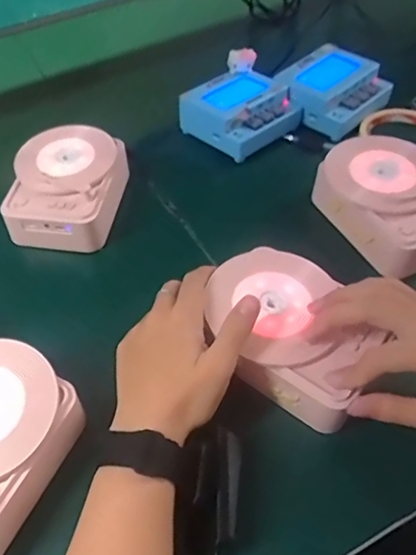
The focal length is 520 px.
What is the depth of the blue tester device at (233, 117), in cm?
59.1
